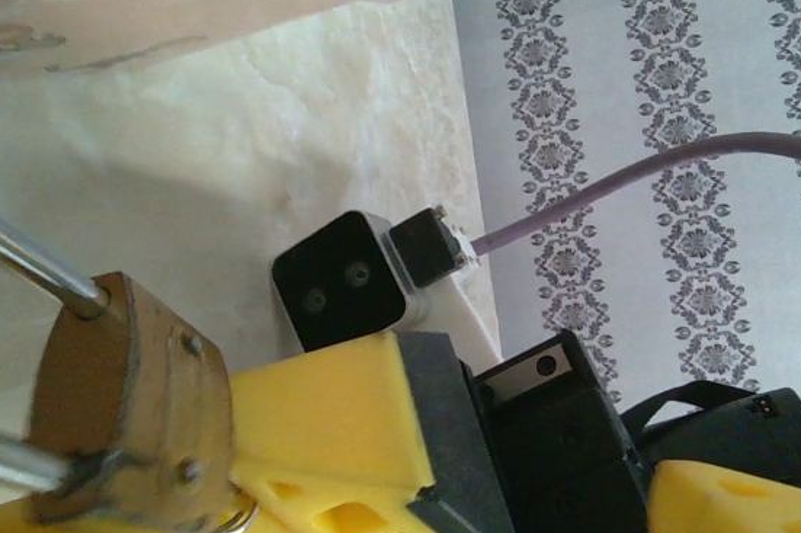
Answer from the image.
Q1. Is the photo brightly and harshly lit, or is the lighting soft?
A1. The lighting is soft.

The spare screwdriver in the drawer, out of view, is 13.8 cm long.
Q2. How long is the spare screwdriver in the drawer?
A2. 13.8 cm

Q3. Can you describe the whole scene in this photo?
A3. A small silver device with a black face rests on a pale, marbled surface, with a purple cable plugged into it. Yellow and black parts, along with a brown piece holding metal rods, fill the lower part of the view. On the right is a light grey surface with stripes of dark ornamental pattern.

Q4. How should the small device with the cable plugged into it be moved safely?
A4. Hold it by its body and avoid pulling on the cable.

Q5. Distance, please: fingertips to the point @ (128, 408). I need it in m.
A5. 0.048

